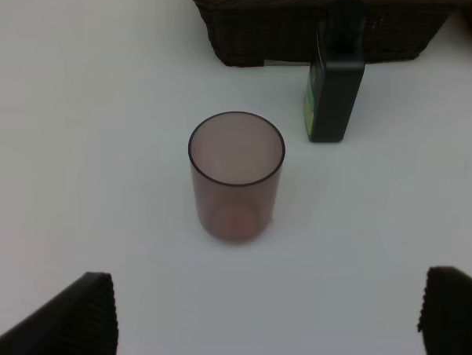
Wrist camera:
wrist frame vert delta from the tool axis to the dark basket at (259, 25)	up: 2 cm
the cup at (236, 174) z-depth	41 cm
L/R of the cup at (236, 174) w.r.t. gripper	left
end effector lateral offset to the green bottle at (335, 87)	right: 7 cm
fingertip plane to the green bottle at (335, 87)	30 cm
